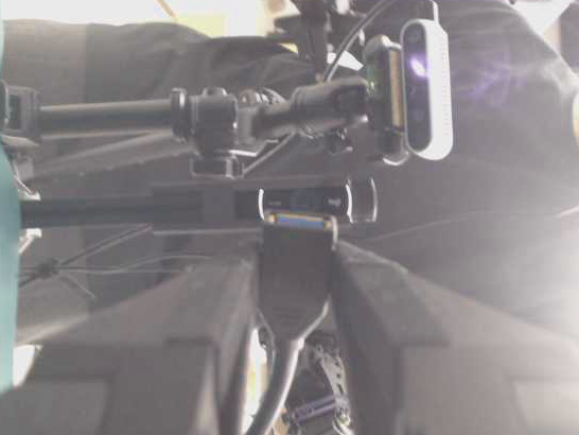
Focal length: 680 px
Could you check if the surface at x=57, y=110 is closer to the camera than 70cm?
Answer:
yes
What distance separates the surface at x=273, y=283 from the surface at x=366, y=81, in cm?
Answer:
34.7cm
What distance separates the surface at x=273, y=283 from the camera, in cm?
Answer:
16.0cm
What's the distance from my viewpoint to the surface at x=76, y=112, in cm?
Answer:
50.7cm
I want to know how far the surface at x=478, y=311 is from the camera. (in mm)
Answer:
97mm
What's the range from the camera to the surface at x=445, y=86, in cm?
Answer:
45.8cm
